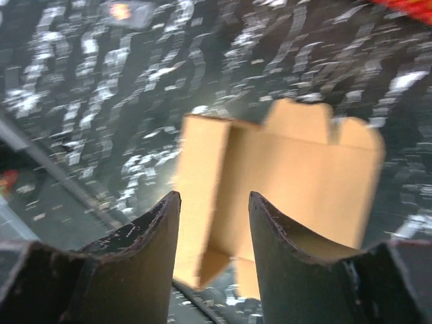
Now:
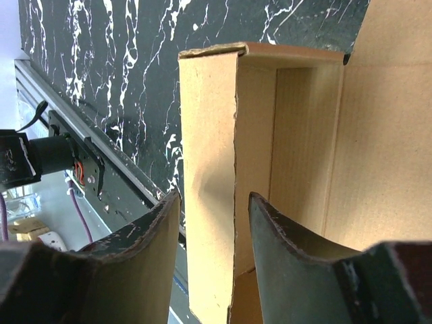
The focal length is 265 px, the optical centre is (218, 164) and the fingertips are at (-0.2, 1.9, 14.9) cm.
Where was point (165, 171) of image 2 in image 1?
[122, 182]
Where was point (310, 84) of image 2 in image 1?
[241, 138]
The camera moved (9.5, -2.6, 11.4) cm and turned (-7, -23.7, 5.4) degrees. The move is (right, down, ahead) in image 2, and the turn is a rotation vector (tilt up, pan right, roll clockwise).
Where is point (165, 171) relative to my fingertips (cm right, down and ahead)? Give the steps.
Match in image 1: (122, 182)
Lens distortion: small
Without the rotation = (122, 182) rotated by (7, 23.7, -5.4) degrees = (236, 152)
Shift in x = 236 − 165 = 71 px
Pixels from centre = 236 − 218 = 18 px
Depth = (focal length × move right − pixels from centre × move ahead) ÷ shift = (265 × 9.5 − 18 × 11.4) ÷ 71 = (2517.5 − 205.2) ÷ 71 = 2312.3 ÷ 71 = 32.6 cm
Right of the camera = (x − centre x) × depth ÷ focal length = (165 − 218) × 32.6 ÷ 265 = -6.5 cm
Down from the camera = (y − centre y) × depth ÷ focal length = (171 − 164) × 32.6 ÷ 265 = 0.9 cm
From the fingertips = (right, down, depth) − fingertips = (-6.5, 0.9, 32.6) − (-0.2, 1.9, 14.9) = (-6.3, -1.0, 17.7) cm
Would the fingertips close on that exact spot? no
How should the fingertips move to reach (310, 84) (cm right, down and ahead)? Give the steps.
Match in image 1: (241, 138)
Lens distortion: small
Without the rotation = (241, 138) rotated by (7, 23.7, -5.4) degrees = (360, 90)
Shift in x = 360 − 310 = 50 px
Pixels from centre = 360 − 218 = 142 px
Depth = (focal length × move right − pixels from centre × move ahead) ÷ shift = (265 × 9.5 − 142 × 11.4) ÷ 50 = (2517.5 − 1618.8) ÷ 50 = 898.7 ÷ 50 = 18.0 cm
Right of the camera = (x − centre x) × depth ÷ focal length = (310 − 218) × 18.0 ÷ 265 = 6.2 cm
Down from the camera = (y − centre y) × depth ÷ focal length = (84 − 164) × 18.0 ÷ 265 = -5.4 cm
From the fingertips = (right, down, depth) − fingertips = (6.2, -5.4, 18.0) − (-0.2, 1.9, 14.9) = (6.4, -7.3, 3.1) cm
Would the fingertips close on that exact spot? no
